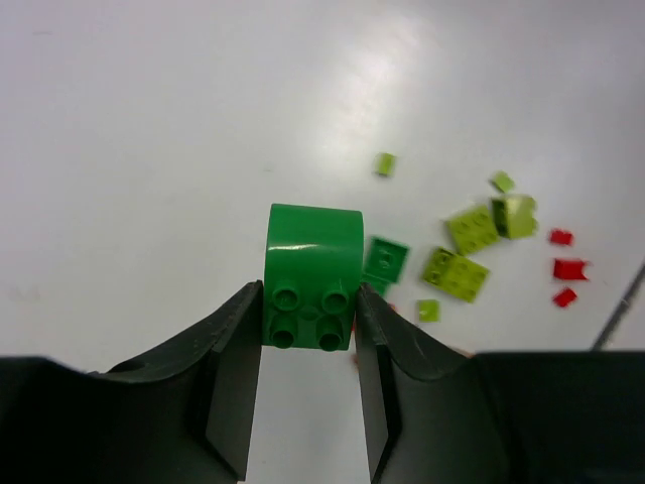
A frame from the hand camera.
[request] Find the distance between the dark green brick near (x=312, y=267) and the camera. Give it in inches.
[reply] Its depth is about 5.2 in.
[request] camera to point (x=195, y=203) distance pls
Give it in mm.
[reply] Somewhere near 341 mm.
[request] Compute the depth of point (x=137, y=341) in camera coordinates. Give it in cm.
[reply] Somewhere near 35.9 cm.
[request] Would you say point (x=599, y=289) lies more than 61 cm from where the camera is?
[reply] No
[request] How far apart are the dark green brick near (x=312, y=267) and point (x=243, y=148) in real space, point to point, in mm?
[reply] I get 229 mm.
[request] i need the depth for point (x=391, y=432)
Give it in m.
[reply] Approximately 0.072 m.
